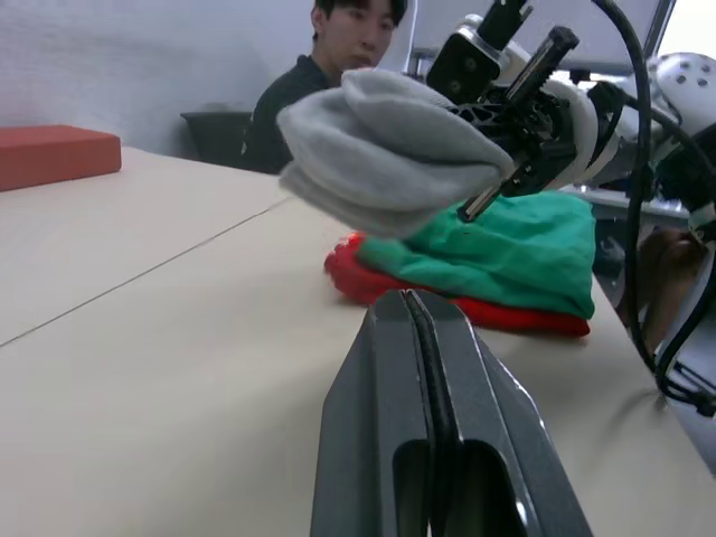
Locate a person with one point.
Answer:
(323, 62)

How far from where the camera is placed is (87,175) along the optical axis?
23.65 inches

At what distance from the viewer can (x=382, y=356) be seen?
67mm

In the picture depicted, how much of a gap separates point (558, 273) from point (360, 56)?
0.76 metres

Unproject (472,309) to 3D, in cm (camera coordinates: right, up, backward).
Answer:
(8.9, -3.2, -33.9)

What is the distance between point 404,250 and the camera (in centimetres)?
35.9

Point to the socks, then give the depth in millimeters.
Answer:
[379, 152], 162 millimeters

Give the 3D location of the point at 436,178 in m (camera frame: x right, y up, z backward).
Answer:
(0.030, 0.033, -0.166)

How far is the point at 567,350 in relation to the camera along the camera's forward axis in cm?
33.1

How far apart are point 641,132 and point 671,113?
5.5cm

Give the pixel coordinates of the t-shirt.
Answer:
(503,257)

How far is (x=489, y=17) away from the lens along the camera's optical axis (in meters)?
0.23

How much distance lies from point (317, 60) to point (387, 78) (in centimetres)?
87.7

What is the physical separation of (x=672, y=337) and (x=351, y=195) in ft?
0.86

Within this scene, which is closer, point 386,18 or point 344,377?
point 344,377

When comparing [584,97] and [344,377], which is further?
[584,97]

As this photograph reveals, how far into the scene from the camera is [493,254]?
357mm

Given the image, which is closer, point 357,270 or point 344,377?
point 344,377

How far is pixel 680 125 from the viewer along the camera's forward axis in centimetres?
25.7

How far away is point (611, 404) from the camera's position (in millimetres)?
272
